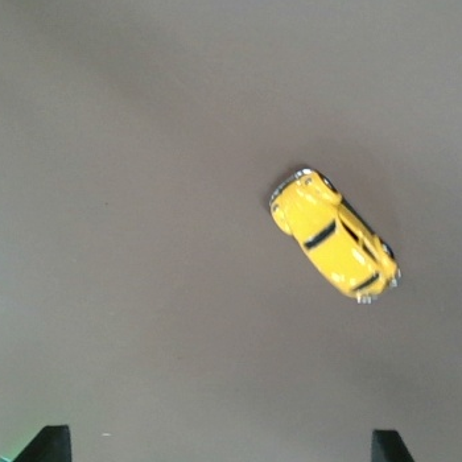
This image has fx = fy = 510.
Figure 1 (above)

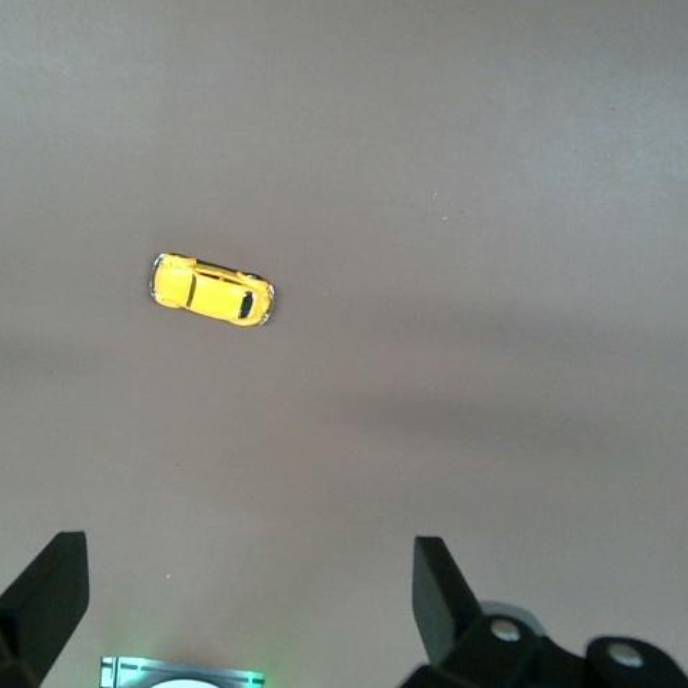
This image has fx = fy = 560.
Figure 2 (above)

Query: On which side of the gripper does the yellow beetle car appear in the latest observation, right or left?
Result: Left
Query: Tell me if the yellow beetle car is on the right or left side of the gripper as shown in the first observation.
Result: Right
